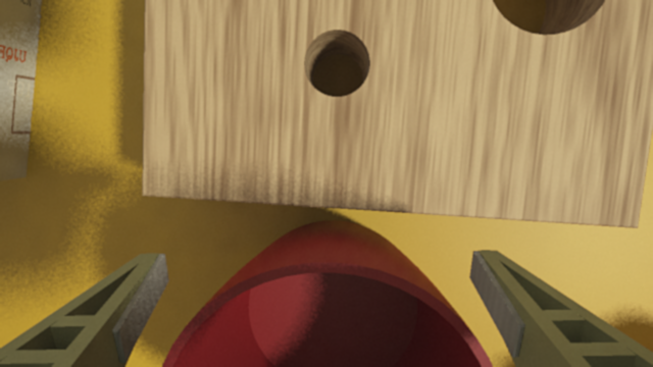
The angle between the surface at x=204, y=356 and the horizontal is 86°.
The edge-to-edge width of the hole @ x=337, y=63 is 1.8 centimetres.
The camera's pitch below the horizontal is 83°.
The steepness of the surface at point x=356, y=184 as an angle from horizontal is 0°.
